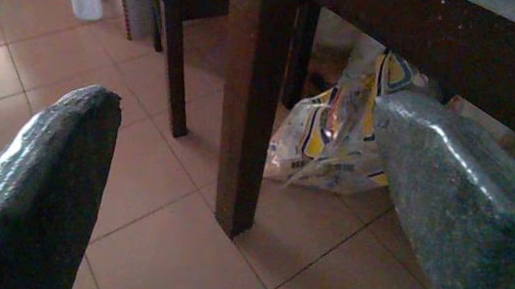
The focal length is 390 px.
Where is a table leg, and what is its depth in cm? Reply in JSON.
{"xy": [262, 3], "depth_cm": 43.9}
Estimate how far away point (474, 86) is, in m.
0.289
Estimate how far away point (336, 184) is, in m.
0.893
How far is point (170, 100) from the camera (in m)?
0.964
